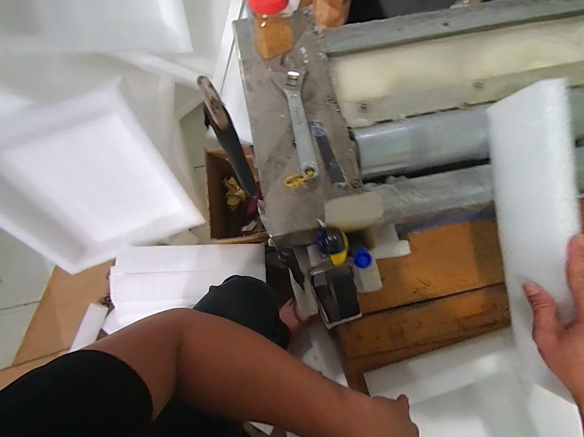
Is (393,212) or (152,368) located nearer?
(152,368)

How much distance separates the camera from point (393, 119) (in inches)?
14.55

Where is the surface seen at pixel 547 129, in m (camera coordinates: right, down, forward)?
(0.283, -0.099, 0.280)

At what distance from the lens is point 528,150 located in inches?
11.83

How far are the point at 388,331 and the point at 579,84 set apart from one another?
53.2 centimetres

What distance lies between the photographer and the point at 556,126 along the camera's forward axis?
0.278 meters

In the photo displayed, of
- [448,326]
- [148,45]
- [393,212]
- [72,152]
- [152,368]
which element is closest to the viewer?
[152,368]

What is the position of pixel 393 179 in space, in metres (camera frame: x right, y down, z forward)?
(0.152, -0.058, 0.379)

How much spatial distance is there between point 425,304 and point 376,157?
16.07 inches

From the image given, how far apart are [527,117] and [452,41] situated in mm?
235

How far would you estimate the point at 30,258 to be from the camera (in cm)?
90.6

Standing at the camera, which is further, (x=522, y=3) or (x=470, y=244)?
(x=470, y=244)

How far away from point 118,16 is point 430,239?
100.5 cm

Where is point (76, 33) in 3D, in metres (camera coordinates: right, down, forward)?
(-0.523, -0.451, 0.615)

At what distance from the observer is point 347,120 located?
1.205ft

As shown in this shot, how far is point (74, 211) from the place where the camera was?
825 millimetres

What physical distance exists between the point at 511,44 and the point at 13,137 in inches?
38.98

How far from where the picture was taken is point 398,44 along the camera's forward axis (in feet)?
1.440

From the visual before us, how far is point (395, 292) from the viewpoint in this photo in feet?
1.890

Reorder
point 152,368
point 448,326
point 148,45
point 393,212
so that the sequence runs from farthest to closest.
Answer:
point 148,45
point 448,326
point 393,212
point 152,368

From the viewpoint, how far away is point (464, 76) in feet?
1.430

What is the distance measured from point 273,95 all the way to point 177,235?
0.722m
